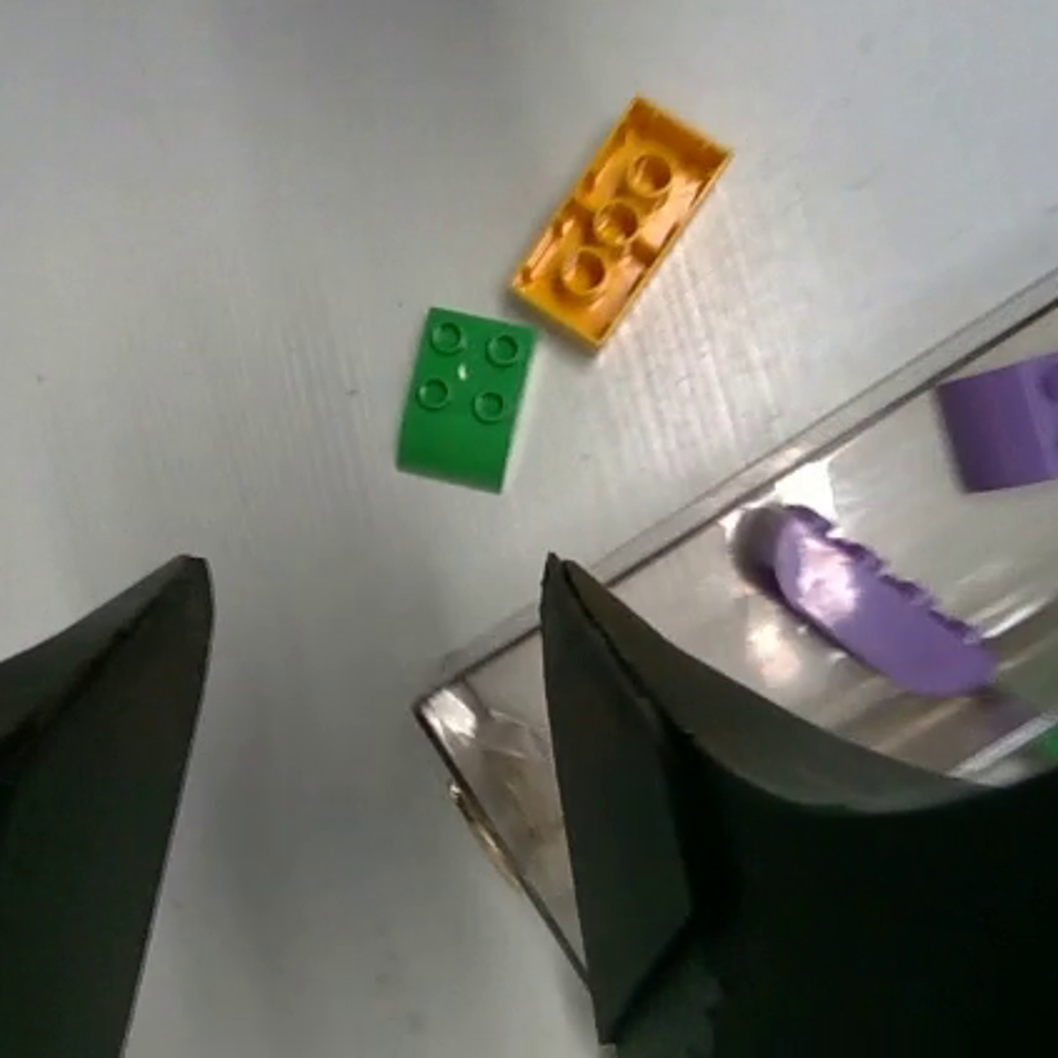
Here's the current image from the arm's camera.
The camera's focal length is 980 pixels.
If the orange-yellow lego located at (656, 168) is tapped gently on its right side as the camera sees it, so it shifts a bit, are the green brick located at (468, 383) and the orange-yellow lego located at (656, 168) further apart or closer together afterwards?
Closer together.

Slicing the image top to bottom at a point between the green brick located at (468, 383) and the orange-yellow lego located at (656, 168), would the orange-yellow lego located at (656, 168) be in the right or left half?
Right.

